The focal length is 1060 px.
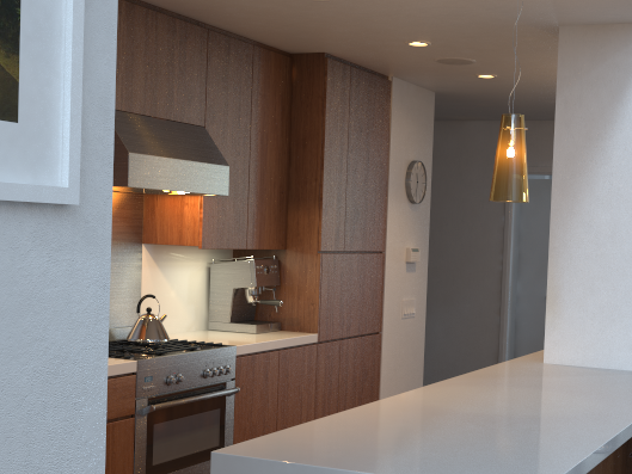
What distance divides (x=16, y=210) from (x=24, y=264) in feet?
0.21

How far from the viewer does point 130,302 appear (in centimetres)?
565

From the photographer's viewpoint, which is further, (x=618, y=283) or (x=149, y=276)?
(x=149, y=276)

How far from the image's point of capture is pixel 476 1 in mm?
4675

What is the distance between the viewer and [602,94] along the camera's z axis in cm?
498

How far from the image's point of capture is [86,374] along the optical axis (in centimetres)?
137

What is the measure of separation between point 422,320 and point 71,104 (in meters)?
6.47

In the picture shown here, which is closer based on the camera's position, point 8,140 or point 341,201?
point 8,140

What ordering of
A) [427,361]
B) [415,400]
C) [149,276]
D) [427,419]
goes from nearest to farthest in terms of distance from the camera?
[427,419] < [415,400] < [149,276] < [427,361]

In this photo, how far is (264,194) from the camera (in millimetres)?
6093

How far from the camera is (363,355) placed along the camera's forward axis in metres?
6.80

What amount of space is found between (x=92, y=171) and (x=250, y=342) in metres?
4.33

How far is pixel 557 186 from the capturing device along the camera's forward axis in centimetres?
508

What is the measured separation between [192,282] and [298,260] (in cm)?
62

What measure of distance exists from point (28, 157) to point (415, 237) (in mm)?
6291

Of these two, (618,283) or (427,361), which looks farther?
(427,361)

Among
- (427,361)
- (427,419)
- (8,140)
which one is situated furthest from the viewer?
(427,361)

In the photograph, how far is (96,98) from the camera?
1373 millimetres

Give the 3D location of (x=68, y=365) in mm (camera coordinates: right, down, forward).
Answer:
(-305, 161, 1343)

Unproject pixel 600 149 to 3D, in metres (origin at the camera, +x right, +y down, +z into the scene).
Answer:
(1.36, -0.42, 4.98)

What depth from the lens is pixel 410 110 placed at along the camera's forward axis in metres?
7.30

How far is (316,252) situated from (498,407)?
2667 millimetres

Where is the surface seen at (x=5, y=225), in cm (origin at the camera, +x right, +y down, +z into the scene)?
(-35, -1, 124)
